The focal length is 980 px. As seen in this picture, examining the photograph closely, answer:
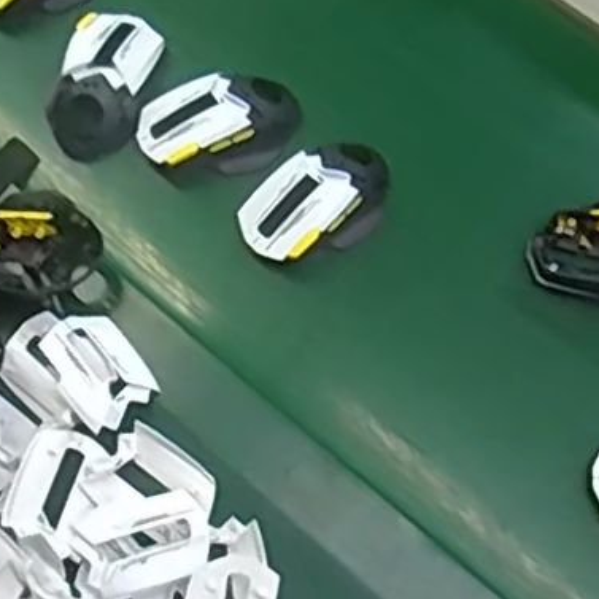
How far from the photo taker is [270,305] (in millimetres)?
690

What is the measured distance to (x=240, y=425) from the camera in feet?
2.16

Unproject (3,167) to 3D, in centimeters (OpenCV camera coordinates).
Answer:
(-21.6, -9.6, 71.8)

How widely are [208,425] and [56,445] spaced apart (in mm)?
100

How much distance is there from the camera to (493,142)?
800 mm

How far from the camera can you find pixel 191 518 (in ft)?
1.99

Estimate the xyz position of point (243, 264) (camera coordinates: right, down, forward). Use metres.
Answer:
(-0.040, -0.025, 0.697)

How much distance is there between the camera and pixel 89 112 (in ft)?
2.37

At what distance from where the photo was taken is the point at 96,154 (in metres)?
0.72

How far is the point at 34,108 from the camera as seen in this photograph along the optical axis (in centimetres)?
73.7

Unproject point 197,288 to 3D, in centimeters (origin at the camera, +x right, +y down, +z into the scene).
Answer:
(-7.2, -0.8, 69.5)

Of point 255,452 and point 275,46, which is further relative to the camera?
point 275,46

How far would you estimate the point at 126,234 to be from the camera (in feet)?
2.32

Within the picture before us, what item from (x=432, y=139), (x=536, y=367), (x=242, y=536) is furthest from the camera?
(x=432, y=139)

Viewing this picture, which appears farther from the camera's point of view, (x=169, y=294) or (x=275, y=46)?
(x=275, y=46)

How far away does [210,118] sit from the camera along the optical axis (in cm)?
71.0

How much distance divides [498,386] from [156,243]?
10.33 inches

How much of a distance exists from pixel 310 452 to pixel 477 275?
6.90 inches

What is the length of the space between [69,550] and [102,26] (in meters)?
0.39

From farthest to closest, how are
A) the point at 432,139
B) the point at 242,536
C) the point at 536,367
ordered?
the point at 432,139 > the point at 536,367 > the point at 242,536

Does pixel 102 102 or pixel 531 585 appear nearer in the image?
pixel 531 585

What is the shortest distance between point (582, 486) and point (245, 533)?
221 millimetres

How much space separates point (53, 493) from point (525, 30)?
1.697 feet
